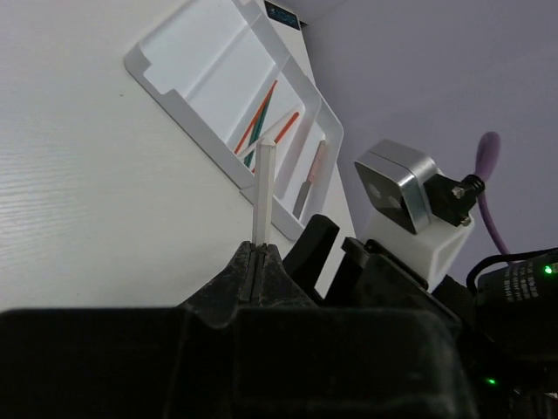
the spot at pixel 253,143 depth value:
0.515 meters.
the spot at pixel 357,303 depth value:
0.204 meters.
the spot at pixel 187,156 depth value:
0.425 meters.
